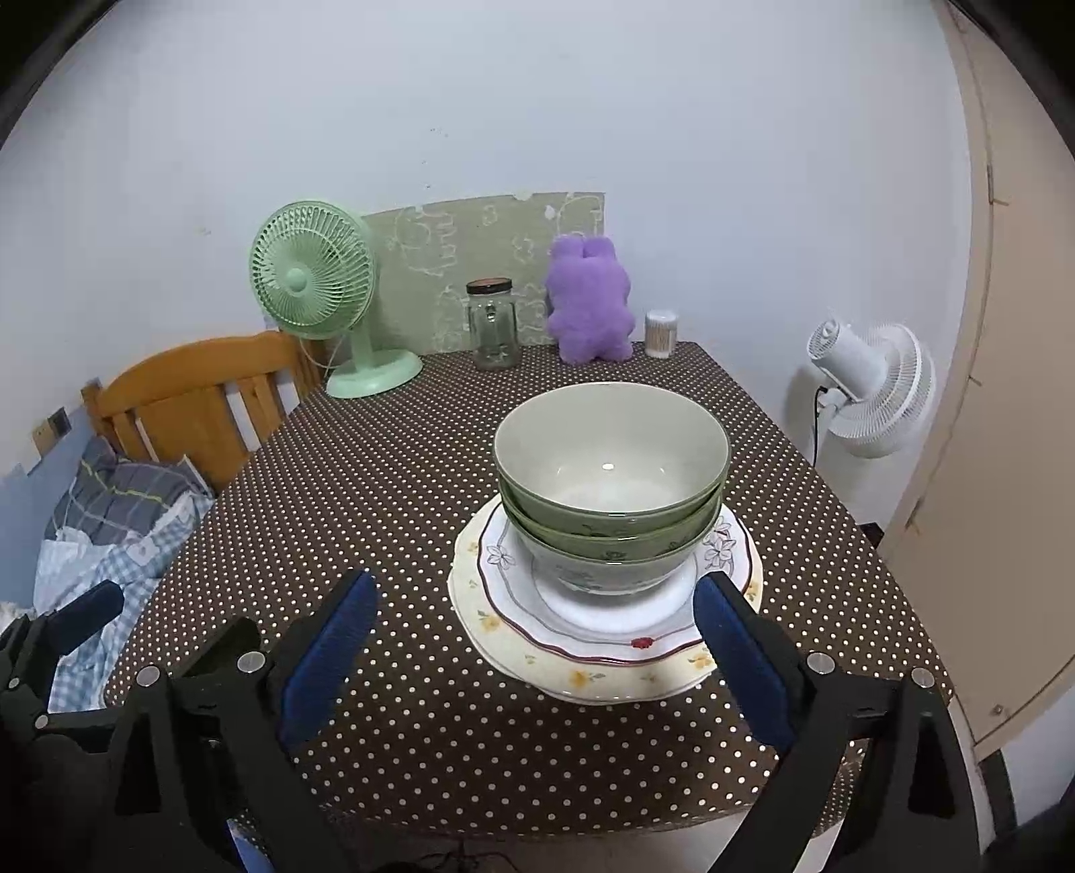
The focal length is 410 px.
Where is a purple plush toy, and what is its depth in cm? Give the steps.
Location: (591, 322)
Endpoints: (550, 301), (628, 296)
Span in the image = √((628 - 550)² + (301 - 296)²) = 78 px
Real span ≈ 12.1 cm
Distance from the camera = focal length × real span / span in the image = 410 × 12.1 / 78 = 63.6 cm
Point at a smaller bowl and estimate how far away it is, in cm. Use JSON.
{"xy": [643, 546], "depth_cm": 17.3}
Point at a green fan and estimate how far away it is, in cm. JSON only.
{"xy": [311, 256], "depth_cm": 43.2}
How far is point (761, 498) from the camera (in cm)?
34.2
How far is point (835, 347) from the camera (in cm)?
54.5
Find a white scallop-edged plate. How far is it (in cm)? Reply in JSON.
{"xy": [647, 626], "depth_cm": 22.1}
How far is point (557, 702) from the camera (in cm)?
21.1
